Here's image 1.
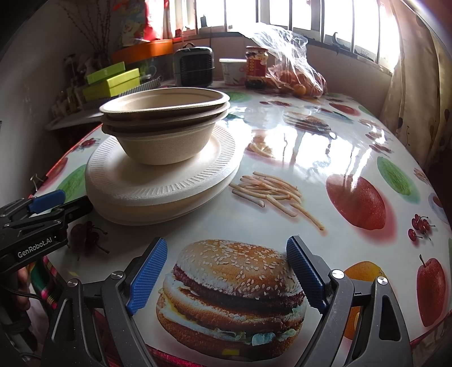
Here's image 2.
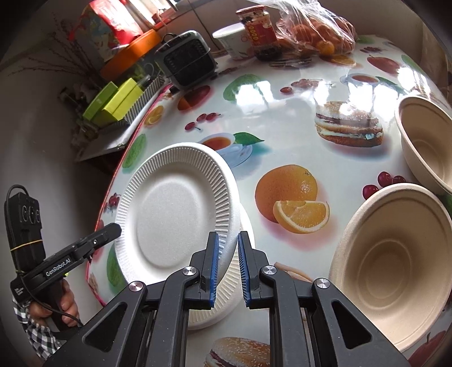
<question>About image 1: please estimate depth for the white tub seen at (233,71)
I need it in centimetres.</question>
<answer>About 44.3 centimetres</answer>
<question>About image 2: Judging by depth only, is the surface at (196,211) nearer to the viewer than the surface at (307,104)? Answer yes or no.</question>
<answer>Yes</answer>
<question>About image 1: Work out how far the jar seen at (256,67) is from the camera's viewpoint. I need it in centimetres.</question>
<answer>About 39.3 centimetres</answer>
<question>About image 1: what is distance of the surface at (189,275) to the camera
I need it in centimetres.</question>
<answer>About 10.4 centimetres</answer>
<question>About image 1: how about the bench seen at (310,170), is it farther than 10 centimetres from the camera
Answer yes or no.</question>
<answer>Yes</answer>
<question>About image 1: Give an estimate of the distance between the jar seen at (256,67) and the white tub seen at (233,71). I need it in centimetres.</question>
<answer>About 8.5 centimetres</answer>
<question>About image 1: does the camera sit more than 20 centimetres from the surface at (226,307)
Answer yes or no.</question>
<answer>No</answer>
